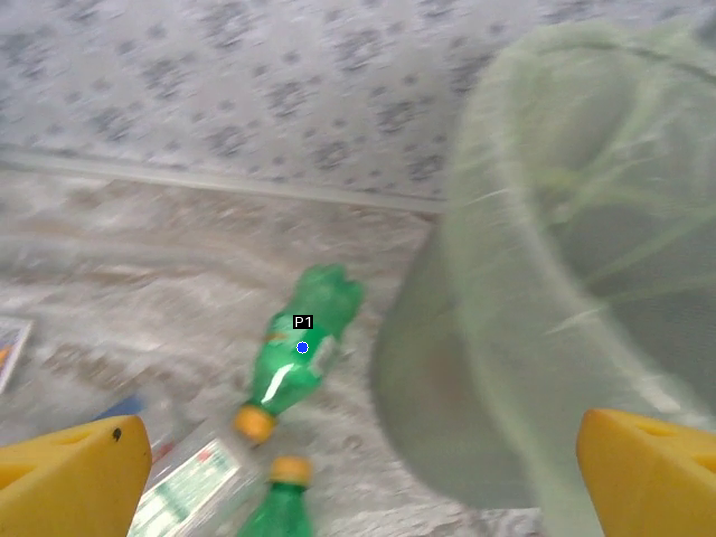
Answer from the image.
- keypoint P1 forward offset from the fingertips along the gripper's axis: 218 mm
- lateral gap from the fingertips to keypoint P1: left by 45 mm
